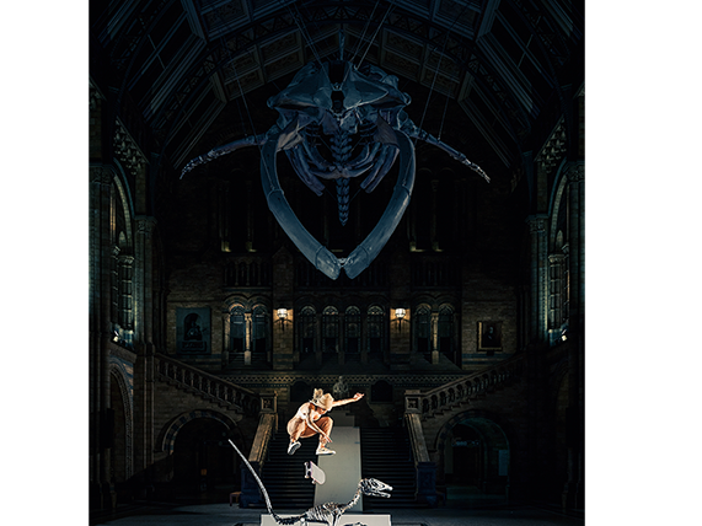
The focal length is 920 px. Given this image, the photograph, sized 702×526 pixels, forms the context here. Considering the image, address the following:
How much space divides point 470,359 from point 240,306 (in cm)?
467

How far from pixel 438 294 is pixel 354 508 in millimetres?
5255

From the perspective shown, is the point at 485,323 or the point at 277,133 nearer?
the point at 277,133

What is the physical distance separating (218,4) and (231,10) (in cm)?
28

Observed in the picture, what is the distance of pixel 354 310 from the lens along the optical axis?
18.8 meters

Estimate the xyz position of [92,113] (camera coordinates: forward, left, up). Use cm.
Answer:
(1828, 512, 296)

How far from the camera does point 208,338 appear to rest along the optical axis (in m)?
18.3

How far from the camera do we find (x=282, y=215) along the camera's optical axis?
1297cm

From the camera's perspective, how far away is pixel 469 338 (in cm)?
1834

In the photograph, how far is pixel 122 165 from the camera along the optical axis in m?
19.2

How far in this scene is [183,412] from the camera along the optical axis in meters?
17.4

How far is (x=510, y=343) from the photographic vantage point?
59.2 ft

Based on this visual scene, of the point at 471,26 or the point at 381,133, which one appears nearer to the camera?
the point at 381,133

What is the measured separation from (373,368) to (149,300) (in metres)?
4.83

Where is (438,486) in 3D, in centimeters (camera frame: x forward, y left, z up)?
(1689, -160, -410)

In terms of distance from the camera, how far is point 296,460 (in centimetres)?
1773

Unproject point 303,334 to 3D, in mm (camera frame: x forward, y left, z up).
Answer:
(18883, 983, -1475)

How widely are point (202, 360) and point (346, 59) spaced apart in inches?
258

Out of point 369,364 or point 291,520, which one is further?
point 369,364

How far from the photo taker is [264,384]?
1793 centimetres

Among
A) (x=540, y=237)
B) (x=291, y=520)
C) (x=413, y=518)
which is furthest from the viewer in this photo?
(x=540, y=237)

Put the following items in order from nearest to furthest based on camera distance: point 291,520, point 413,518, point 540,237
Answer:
1. point 291,520
2. point 413,518
3. point 540,237

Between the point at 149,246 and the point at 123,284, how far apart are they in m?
2.25
